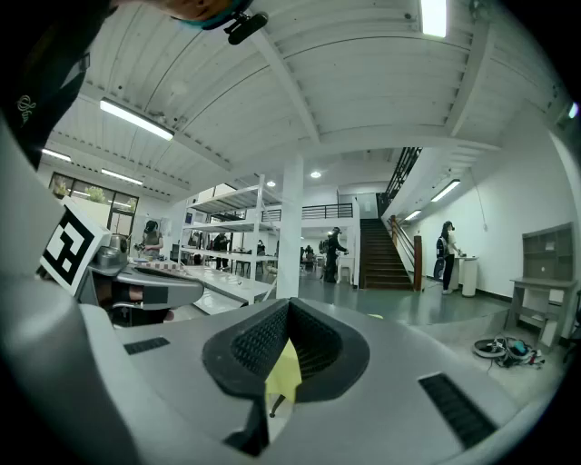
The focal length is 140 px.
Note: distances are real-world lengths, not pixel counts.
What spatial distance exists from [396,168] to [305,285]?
15.888ft

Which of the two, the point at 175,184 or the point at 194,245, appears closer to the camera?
the point at 175,184

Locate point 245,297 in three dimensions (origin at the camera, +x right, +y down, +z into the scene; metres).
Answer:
(-0.505, 0.760, 1.420)

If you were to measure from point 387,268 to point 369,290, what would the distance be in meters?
1.044

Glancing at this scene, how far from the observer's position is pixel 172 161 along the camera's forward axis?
7.915 ft

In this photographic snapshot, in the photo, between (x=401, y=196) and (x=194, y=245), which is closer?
(x=401, y=196)

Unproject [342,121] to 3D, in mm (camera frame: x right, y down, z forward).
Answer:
(739, -1540, 1580)

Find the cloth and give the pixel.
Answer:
(283, 371)

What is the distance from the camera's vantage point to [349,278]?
12.399 feet

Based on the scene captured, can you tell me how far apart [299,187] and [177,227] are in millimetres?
5517

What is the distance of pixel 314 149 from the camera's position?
1927 millimetres

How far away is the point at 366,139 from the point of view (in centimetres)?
159.1

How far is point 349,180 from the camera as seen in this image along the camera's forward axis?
6741 millimetres

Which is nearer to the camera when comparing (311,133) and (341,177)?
(311,133)

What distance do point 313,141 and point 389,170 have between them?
6305 millimetres

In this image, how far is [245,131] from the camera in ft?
6.196

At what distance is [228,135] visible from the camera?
1.957 meters

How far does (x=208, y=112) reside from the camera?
4.671 feet

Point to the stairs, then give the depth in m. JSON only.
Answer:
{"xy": [389, 258], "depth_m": 3.665}
